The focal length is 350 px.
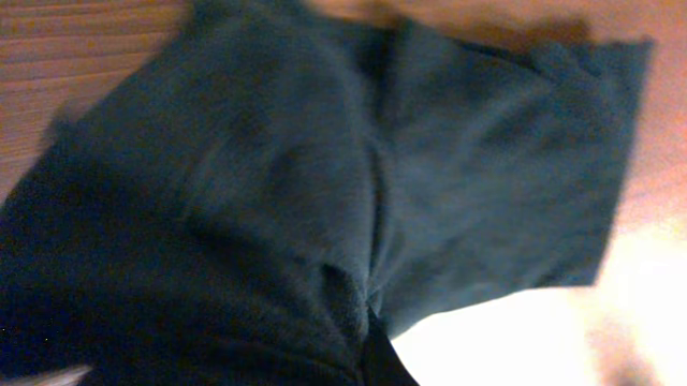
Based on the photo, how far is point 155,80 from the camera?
142 millimetres

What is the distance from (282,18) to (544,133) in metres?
0.176

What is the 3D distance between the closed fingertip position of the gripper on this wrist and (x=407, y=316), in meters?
0.146

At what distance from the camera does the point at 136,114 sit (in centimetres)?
14.4

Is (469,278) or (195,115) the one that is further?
(469,278)

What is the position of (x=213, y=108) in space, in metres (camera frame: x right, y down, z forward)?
(-0.058, -0.038, 0.154)

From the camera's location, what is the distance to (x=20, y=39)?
12.5 centimetres

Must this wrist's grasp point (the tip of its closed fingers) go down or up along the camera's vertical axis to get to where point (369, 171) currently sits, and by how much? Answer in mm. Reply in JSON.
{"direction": "up", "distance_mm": 46}

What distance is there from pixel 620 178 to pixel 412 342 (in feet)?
0.668

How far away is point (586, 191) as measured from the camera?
0.258m

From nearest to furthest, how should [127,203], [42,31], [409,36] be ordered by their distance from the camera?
[42,31], [127,203], [409,36]

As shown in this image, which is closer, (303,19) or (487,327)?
(303,19)

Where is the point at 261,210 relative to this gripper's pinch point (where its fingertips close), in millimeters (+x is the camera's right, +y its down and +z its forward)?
(-39, -25, 75)

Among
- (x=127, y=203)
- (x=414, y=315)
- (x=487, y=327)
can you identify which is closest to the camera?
(x=127, y=203)

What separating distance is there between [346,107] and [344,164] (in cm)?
2.9

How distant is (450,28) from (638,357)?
407 mm

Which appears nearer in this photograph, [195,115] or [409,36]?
[195,115]

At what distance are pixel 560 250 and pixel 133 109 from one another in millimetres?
292

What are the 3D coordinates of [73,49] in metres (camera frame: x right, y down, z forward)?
(-0.103, -0.055, 0.131)

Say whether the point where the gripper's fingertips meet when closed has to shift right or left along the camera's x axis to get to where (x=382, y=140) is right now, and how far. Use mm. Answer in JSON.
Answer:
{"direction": "right", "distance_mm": 21}

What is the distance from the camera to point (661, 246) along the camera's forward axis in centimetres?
31.8

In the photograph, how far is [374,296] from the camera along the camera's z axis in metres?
0.214

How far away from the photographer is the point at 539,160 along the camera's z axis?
229mm

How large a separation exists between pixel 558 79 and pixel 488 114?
0.187 ft

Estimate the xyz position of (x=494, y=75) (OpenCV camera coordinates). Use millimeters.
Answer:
(85, -67, 197)

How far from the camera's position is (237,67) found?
153mm

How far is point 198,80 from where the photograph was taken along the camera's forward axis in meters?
0.148
